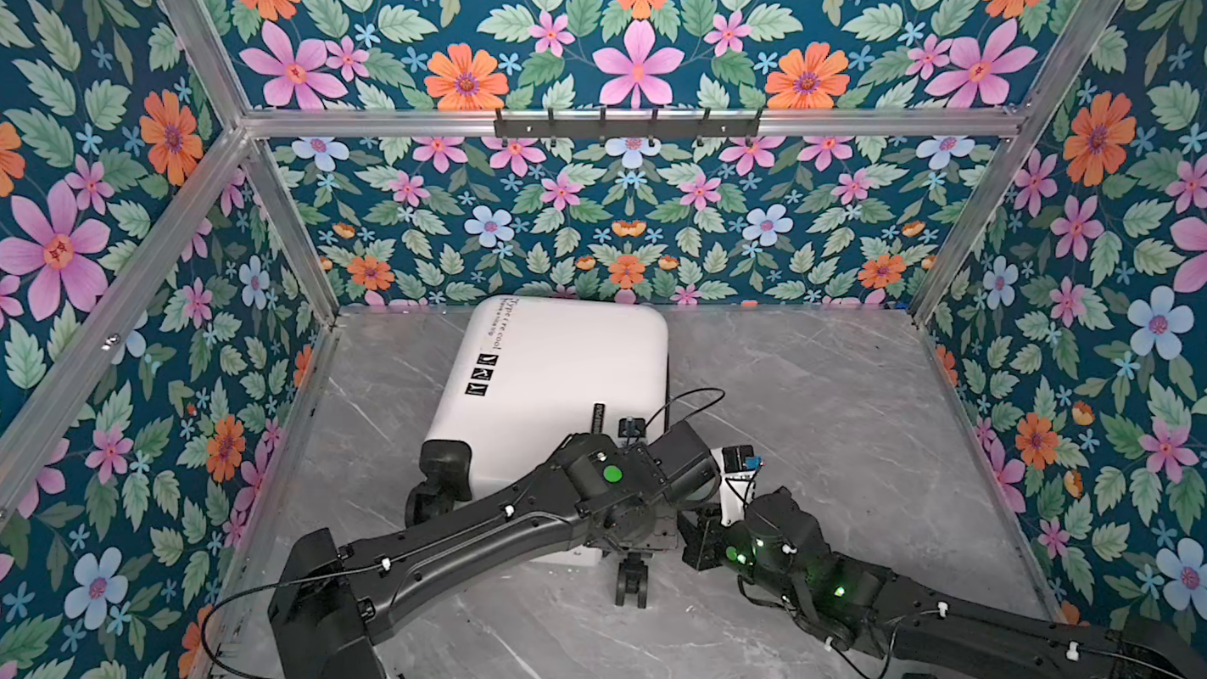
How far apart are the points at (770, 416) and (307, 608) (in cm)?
80.0
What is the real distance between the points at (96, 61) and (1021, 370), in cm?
132.7
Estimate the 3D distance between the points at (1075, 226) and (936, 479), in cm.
41.5
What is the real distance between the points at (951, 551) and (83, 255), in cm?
118.7
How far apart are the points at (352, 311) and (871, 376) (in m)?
1.00
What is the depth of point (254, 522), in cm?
99.8
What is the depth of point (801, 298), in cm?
124.1
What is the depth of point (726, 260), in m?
1.18
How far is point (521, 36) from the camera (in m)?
0.86
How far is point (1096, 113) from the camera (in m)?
0.84
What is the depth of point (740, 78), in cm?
90.9
